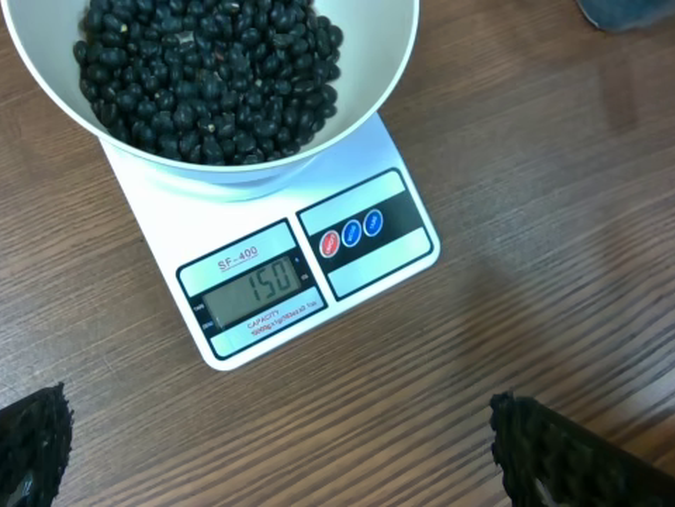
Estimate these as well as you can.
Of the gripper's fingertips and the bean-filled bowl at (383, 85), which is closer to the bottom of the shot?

The gripper's fingertips.

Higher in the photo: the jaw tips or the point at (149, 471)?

The jaw tips.

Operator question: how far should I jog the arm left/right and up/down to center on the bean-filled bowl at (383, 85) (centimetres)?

Right: 3.9 centimeters; up: 5.1 centimeters.

